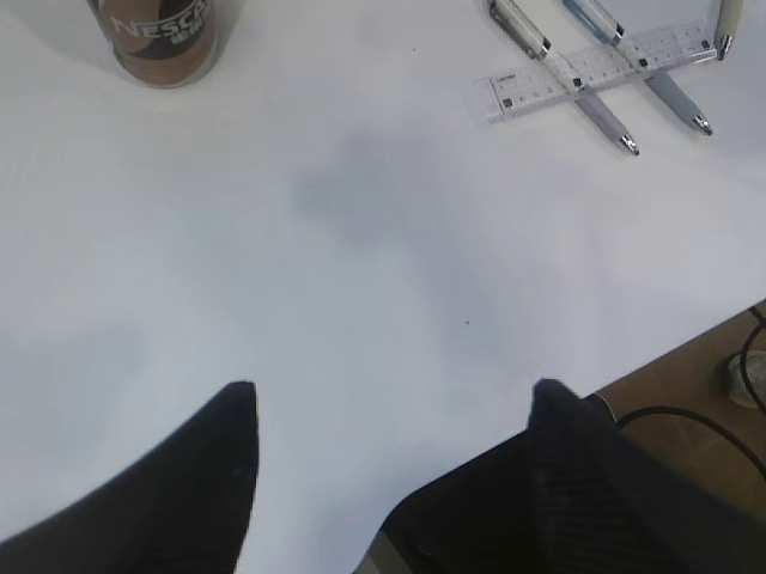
The side-to-side move that centers the gripper on the ruler at x=506, y=96 is 7.3 centimetres right.
The side-to-side move that centers the gripper on the coffee bottle at x=163, y=38 is 10.9 centimetres left.
The forward distance from the fingertips along the approach axis to the coffee bottle at x=163, y=38 is 20.3 centimetres.
